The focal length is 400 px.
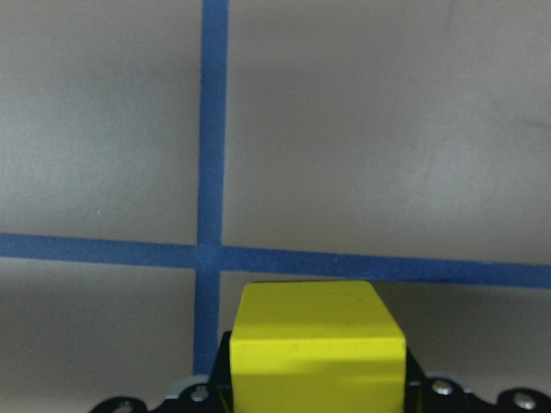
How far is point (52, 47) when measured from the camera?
15.4 cm

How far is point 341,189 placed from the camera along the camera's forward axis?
15.8 cm

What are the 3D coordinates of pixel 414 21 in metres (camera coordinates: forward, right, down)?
(0.150, 0.051, -0.070)

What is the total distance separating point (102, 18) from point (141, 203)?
0.072 metres

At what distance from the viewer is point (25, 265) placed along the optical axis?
0.165 metres

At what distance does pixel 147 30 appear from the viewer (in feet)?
0.499

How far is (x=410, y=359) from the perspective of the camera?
12.8cm

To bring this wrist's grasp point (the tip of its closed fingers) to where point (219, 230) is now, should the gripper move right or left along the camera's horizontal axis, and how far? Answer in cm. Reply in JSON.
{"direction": "left", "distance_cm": 3.6}

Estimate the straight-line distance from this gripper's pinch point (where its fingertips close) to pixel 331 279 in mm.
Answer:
30

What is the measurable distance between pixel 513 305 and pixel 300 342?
10.3 centimetres

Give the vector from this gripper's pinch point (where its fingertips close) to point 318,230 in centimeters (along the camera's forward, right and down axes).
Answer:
(0.0, 0.4, -4.9)

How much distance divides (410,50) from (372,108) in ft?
0.084

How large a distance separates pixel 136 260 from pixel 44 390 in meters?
0.072

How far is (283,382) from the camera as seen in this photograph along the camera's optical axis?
4.44 inches

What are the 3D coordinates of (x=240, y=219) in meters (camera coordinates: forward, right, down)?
(0.161, -0.015, 0.005)

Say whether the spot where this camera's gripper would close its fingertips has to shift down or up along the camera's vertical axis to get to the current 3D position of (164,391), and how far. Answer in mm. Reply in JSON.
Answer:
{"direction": "down", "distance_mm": 21}

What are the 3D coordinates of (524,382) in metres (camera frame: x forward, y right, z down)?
(0.167, 0.104, 0.073)

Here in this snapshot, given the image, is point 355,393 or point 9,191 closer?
point 355,393

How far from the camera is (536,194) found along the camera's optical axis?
0.515 feet

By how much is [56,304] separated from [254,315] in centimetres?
9.4

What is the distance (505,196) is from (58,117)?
0.588ft

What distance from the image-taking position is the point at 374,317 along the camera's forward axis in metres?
0.127

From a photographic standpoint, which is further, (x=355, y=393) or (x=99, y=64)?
(x=99, y=64)

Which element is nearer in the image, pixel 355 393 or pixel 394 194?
pixel 355 393

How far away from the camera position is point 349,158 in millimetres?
157
